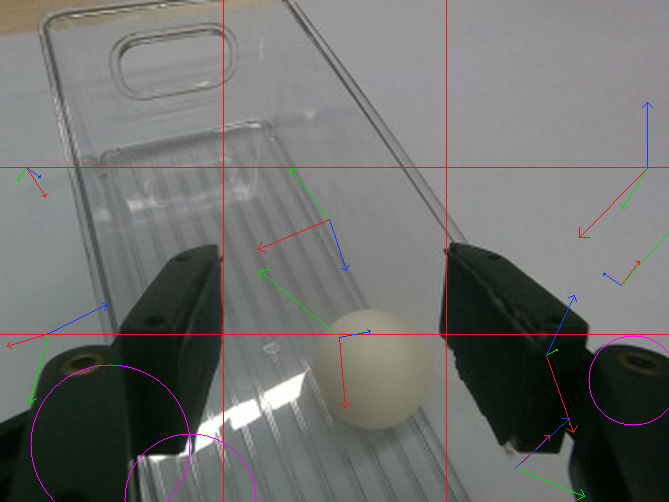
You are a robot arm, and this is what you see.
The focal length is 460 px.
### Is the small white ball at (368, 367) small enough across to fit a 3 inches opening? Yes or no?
yes

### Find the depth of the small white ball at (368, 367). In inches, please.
approximately 5.7 inches

